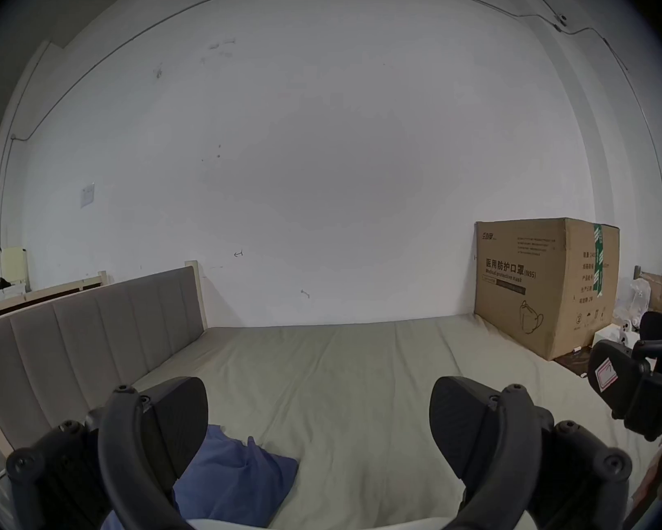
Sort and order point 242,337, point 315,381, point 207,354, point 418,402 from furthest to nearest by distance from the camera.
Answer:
point 242,337
point 207,354
point 315,381
point 418,402

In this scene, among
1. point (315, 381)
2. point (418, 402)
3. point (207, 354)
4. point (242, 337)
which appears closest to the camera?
point (418, 402)

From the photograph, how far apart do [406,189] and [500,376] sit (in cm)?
90.5

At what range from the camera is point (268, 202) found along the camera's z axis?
1.097 m

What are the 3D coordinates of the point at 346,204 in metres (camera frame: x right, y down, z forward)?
(0.078, -0.293, 1.096)

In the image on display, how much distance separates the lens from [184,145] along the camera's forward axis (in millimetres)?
1057

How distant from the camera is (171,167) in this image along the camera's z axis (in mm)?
1072

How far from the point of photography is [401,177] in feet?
3.531

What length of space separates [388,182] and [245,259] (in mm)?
813

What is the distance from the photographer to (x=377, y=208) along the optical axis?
1.096m

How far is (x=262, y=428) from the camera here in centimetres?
43.8

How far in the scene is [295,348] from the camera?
0.885 metres

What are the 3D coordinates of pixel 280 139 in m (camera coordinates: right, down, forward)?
(-0.249, -0.639, 1.059)

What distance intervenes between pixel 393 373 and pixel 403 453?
32.0 centimetres

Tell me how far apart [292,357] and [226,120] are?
1.247m

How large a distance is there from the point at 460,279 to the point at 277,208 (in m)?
1.022

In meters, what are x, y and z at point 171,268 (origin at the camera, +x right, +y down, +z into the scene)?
(-0.923, 0.010, 1.140)

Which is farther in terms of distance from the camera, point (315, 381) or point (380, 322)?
point (380, 322)

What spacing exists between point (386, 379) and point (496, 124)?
1.509 m

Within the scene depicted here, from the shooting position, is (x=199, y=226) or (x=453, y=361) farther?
(x=199, y=226)

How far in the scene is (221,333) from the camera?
1.062m

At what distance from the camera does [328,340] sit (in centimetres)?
95.1
